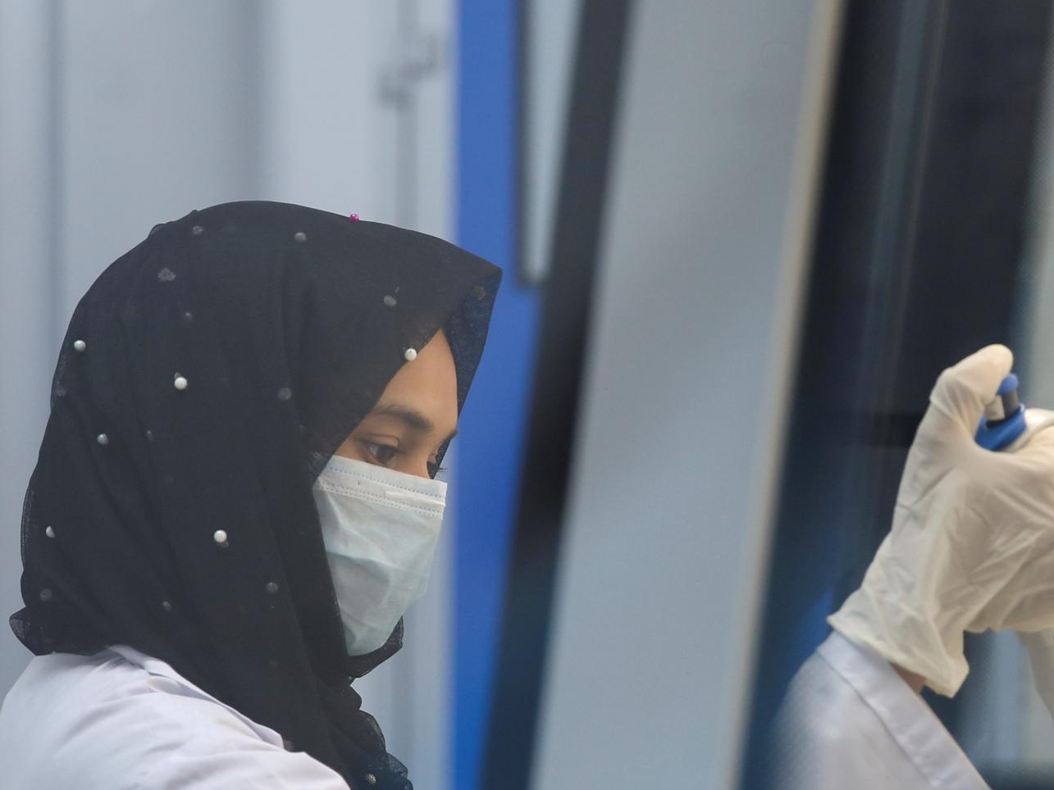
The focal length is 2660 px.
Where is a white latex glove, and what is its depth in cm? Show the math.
Pixel: (977, 533)
Edges: (922, 678), (1007, 351)
Span in pixels = sqrt((1007 - 922)^2 + (678 - 351)^2) = 338 px
Actual span: about 16.8 cm
Distance from the camera = focal length * actual span / span in pixels = 2660 * 16.8 / 338 = 132.2 cm
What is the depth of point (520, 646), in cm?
100.9
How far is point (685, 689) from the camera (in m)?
0.991
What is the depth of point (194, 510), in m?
1.521
